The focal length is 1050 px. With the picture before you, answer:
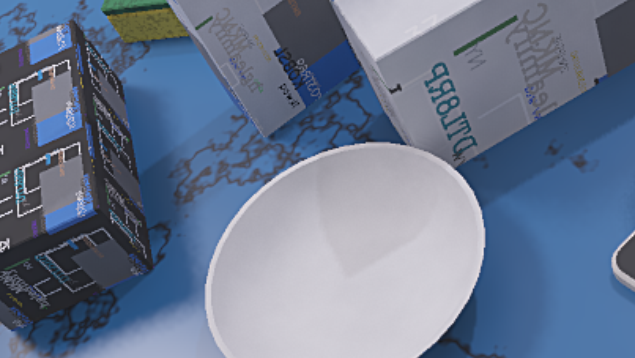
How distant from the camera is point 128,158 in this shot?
0.609 m

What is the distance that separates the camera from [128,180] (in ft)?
1.936

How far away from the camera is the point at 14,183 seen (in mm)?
558

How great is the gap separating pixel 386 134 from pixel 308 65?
0.060 metres

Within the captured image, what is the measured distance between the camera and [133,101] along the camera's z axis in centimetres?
65.6

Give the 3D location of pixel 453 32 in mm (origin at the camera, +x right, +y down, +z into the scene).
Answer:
(61, -65, 471)

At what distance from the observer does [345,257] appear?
1.690 ft

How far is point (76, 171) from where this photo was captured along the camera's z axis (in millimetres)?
546

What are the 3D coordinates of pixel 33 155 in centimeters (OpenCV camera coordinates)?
(-14.7, -1.2, 56.6)

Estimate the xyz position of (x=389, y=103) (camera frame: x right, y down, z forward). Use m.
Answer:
(0.035, -0.037, 0.510)

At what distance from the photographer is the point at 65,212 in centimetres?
53.0

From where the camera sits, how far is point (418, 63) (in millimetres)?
475

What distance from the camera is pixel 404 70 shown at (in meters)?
0.475
